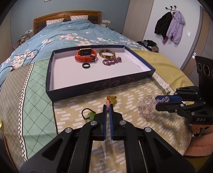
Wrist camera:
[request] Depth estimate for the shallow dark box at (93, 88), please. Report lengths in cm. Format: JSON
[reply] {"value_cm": 15.9}
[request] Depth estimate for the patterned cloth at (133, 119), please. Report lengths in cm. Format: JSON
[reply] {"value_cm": 14.0}
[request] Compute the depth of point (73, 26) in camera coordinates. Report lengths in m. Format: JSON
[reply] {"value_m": 1.206}
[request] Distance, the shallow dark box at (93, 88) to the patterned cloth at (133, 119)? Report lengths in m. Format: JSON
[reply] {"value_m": 0.099}
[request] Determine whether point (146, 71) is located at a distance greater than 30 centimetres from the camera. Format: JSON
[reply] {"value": false}
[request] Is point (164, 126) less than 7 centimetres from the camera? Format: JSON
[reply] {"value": false}
